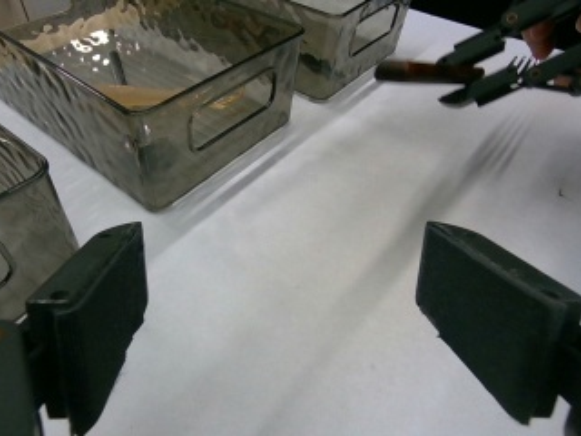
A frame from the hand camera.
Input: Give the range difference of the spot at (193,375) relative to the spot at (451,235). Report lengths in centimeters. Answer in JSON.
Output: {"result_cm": 9.4}
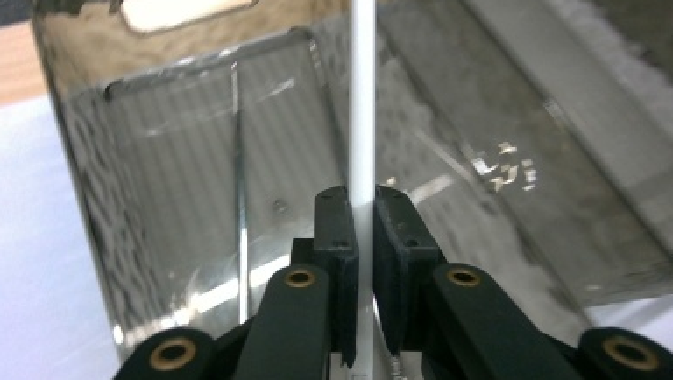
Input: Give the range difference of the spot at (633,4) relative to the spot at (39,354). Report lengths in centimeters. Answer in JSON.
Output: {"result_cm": 8.3}
